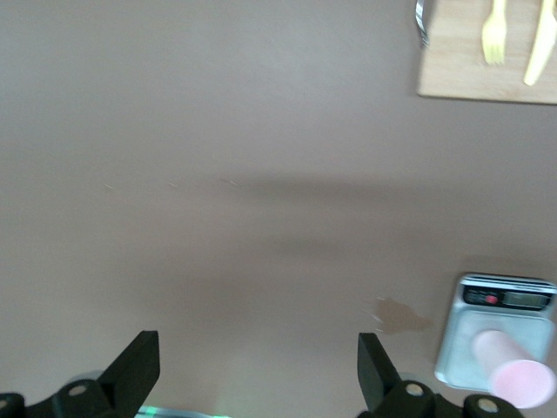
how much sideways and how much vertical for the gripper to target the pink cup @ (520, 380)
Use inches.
Right: 12.6 in and down: 7.0 in
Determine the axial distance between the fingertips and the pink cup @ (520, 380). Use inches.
Approx. 10.0 in
